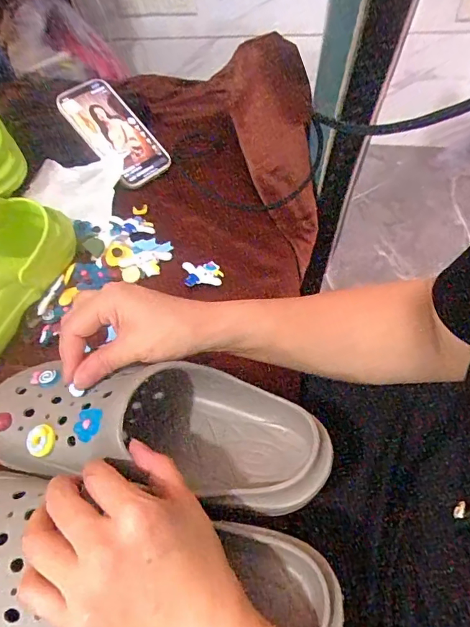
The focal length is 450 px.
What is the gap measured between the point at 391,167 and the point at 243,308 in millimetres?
1383

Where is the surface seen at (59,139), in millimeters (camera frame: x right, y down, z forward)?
(-249, -246, 638)

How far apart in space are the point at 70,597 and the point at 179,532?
6.3cm

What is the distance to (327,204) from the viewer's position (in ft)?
1.875

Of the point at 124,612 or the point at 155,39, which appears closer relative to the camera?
the point at 124,612

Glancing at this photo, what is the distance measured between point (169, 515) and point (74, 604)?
6.3 cm

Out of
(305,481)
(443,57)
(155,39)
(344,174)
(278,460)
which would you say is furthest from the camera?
(155,39)

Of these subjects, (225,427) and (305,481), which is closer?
(305,481)

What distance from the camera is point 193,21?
1.492 m

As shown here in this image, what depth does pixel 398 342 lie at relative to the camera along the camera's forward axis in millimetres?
397

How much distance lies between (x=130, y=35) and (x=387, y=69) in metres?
1.420

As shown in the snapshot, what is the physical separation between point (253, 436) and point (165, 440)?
7.6 centimetres

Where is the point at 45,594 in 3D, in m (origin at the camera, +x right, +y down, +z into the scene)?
(-0.101, 0.150, 0.240)

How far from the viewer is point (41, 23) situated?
44.13 inches

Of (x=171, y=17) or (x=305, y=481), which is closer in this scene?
(x=305, y=481)

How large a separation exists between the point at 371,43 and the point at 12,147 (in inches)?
18.26

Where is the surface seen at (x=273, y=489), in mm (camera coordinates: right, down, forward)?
(28, 127, 327)

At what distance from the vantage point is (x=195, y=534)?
0.871ft

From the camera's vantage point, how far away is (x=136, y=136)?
648 millimetres

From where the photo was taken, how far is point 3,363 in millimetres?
469

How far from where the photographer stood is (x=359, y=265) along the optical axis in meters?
1.371

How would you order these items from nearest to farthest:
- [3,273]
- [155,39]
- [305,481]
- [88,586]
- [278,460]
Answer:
[88,586] → [305,481] → [278,460] → [3,273] → [155,39]

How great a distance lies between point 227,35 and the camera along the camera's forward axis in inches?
61.52
